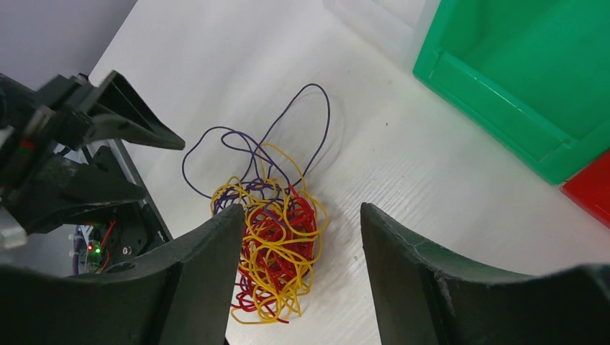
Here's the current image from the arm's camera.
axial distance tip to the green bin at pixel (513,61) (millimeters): 126
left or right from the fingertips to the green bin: right
